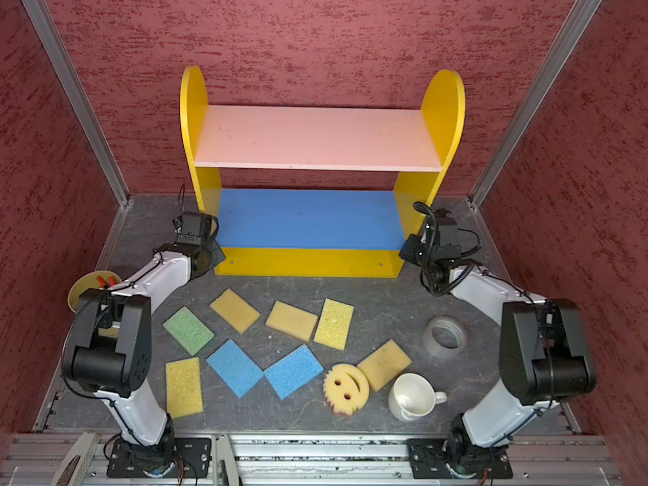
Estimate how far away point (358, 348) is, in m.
0.909
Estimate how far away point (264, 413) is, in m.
0.811
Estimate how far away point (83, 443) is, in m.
0.745
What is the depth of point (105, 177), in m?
1.172
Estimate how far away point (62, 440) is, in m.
0.781
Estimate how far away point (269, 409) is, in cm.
81.7
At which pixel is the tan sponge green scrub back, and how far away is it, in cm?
(241, 316), 94.7 cm
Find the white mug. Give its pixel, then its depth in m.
(412, 397), 0.827 m
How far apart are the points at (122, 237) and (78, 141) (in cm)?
30.2
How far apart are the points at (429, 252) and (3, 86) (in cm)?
92.4
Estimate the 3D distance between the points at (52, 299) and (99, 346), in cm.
52.2
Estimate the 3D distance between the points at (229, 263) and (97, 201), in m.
0.453
